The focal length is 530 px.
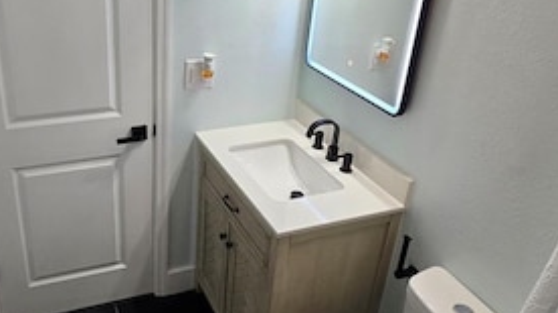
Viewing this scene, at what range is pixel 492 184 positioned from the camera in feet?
5.00

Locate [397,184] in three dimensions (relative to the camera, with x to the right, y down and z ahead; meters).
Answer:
(0.37, 0.09, 1.83)

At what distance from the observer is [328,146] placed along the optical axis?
2.07 metres

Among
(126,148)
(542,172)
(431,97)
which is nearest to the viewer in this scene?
(542,172)

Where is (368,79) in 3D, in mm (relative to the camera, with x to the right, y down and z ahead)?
(289, -262, 1856)

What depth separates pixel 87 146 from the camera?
6.54 feet

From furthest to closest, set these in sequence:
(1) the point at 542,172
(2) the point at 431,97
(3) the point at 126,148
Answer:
(3) the point at 126,148, (2) the point at 431,97, (1) the point at 542,172

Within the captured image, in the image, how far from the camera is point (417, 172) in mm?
1769

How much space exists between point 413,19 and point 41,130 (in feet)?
4.40

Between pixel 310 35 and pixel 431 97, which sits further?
pixel 310 35

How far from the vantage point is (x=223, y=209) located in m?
2.04

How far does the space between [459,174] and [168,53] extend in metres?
1.08

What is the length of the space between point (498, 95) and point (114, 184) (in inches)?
56.6

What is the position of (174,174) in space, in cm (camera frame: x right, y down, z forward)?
(-45, 8, 222)

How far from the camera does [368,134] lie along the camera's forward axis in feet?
6.37

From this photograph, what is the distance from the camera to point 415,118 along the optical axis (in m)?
1.74

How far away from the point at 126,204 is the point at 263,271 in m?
0.74

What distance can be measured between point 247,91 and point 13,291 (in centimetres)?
131

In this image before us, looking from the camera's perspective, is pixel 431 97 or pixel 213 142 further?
pixel 213 142

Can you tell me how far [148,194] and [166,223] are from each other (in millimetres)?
174

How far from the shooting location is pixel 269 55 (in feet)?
7.09

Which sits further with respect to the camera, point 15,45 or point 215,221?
point 215,221

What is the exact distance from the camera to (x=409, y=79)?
171cm
